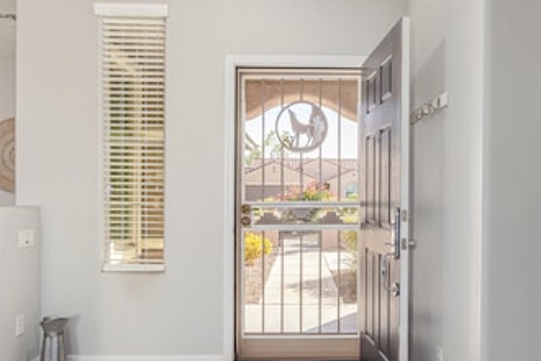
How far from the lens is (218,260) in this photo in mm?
3190

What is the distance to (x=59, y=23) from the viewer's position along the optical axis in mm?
3238

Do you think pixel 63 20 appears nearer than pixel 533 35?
No

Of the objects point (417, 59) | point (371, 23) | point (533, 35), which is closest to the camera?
point (533, 35)

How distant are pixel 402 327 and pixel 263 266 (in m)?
1.36

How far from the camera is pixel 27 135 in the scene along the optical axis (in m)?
3.24

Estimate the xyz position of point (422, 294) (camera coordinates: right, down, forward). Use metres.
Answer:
(0.85, 0.64, 2.59)

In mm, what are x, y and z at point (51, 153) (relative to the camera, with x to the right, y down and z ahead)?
(-1428, -175, 3237)

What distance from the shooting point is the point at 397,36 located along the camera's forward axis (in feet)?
7.62

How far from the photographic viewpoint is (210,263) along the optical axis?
10.5 ft

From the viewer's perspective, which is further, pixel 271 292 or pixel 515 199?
pixel 271 292

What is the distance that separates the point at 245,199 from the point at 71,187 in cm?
114

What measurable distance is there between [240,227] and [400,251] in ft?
4.44

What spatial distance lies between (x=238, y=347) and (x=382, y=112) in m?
1.88

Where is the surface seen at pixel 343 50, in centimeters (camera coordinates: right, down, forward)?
(50, -88, 319)

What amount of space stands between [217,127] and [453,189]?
1665mm

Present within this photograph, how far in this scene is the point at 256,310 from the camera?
344cm

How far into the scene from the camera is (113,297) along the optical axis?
3.22 m

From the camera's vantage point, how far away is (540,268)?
5.55 feet

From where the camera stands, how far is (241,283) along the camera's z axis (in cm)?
330

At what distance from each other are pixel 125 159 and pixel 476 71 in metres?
2.31

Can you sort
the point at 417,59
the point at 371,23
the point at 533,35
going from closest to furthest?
the point at 533,35 < the point at 417,59 < the point at 371,23
